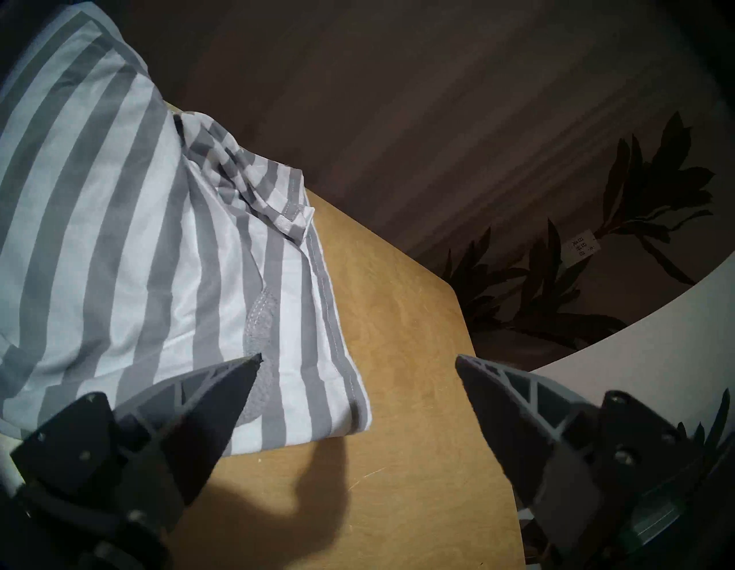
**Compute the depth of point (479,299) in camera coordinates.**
About 1.024 metres from the camera.

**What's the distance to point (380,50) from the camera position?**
It's about 0.609 metres away.

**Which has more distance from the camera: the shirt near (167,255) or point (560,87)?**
Point (560,87) is the more distant one.

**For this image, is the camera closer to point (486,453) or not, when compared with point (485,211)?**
Yep

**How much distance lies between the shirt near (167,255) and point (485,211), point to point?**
Approximately 1.042 metres.

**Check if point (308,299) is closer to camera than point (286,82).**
Yep

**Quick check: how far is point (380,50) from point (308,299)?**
About 0.696 metres.

